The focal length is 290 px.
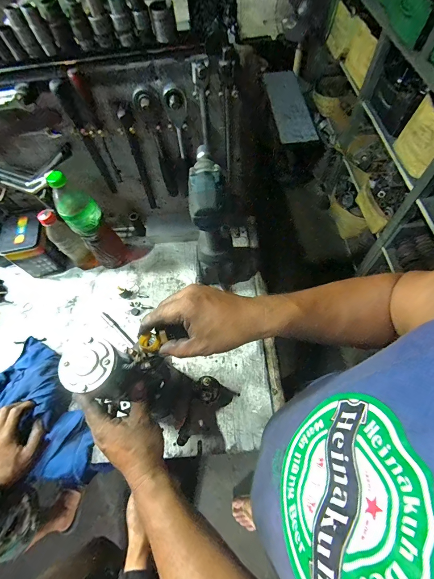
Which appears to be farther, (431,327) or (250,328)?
(250,328)

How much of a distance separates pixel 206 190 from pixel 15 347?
1.954ft

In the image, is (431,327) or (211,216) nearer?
(431,327)

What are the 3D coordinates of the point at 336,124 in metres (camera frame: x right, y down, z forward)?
(0.718, -0.990, 1.718)

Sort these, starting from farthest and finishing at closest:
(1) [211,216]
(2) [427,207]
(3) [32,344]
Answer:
1. (2) [427,207]
2. (3) [32,344]
3. (1) [211,216]

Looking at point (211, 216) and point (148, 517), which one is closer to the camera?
point (148, 517)

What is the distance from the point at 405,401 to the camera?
0.230m

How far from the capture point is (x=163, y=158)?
2.002ft

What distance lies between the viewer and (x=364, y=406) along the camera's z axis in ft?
0.886

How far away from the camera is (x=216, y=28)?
416 mm

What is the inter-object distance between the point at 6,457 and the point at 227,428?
415 millimetres

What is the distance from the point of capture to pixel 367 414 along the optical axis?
0.259 m

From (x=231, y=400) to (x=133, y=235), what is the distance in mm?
503

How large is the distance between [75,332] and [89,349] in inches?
14.83

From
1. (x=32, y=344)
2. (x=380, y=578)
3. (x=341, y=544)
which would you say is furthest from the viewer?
(x=32, y=344)

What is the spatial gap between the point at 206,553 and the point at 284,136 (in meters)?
1.933

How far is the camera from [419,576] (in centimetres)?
17.7

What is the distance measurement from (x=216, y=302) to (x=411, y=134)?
122.1cm

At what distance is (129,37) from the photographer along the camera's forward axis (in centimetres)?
43.1

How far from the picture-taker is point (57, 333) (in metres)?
0.697

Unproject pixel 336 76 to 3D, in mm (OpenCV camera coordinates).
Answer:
(852, -1512, 2031)

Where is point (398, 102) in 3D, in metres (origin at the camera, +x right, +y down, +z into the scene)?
(0.794, -0.820, 1.251)

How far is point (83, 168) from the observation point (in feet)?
2.035
